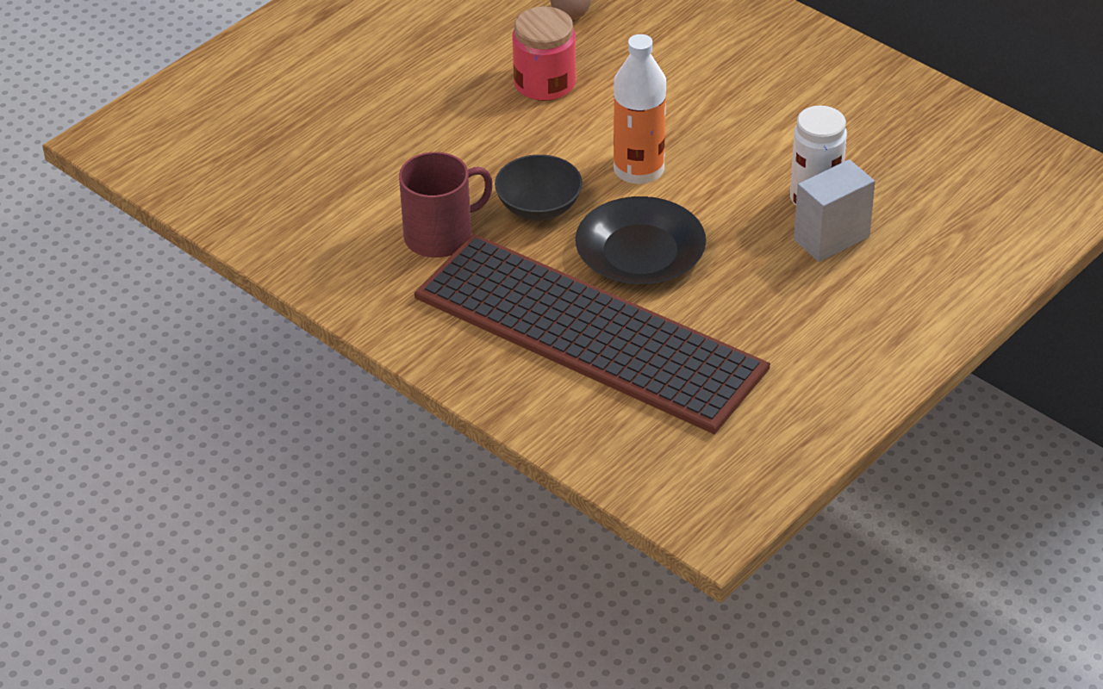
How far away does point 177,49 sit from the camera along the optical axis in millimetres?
4604

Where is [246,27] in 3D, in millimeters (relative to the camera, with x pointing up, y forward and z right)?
(445, 3544, -428)

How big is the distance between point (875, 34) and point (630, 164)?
61.6 cm

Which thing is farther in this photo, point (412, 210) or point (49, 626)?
point (49, 626)

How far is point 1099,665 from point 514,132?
1.122 meters

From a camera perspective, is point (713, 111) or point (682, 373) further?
point (713, 111)

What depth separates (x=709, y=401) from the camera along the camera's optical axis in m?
2.991

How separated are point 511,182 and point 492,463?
70.9 cm

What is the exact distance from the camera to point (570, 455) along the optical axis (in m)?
2.952

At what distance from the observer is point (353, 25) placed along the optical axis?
3.544m

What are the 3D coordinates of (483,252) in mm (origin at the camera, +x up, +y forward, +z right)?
(116, 3182, -85)

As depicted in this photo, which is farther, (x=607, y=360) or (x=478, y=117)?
(x=478, y=117)

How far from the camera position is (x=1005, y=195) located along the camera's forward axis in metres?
3.267

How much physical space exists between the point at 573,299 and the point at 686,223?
20.1 cm

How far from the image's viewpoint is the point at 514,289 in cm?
312.9

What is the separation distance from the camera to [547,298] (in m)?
3.117

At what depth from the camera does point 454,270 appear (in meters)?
3.156

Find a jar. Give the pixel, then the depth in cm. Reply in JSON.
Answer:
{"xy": [817, 144], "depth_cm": 316.6}

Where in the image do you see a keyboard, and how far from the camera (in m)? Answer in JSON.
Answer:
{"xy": [594, 332], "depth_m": 3.073}
